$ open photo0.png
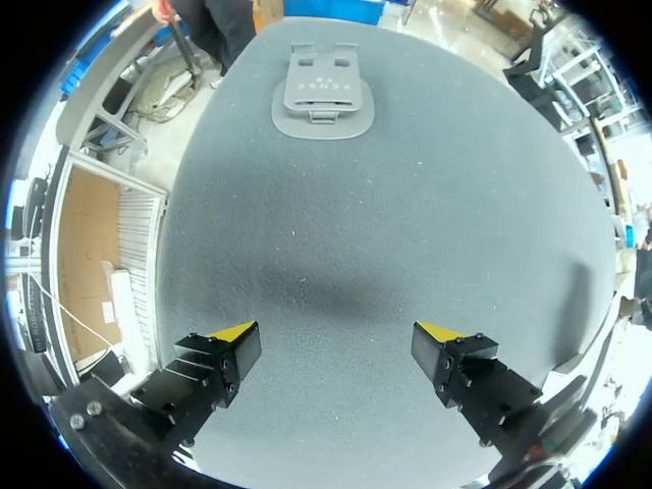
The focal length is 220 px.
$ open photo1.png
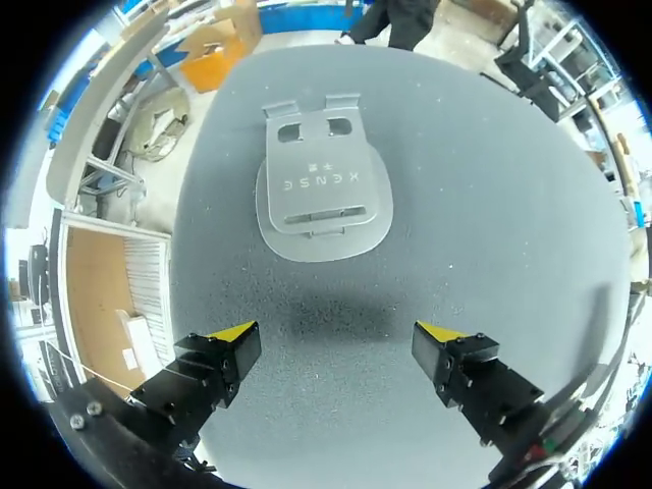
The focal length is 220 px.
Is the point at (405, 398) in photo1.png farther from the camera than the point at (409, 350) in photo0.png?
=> nope
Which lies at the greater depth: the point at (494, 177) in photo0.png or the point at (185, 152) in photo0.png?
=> the point at (494, 177) in photo0.png
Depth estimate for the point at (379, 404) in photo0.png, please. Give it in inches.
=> 5.8 inches
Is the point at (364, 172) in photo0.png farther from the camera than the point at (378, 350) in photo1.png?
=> yep
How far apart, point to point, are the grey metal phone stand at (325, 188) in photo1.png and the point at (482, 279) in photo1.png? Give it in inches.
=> 5.0 inches
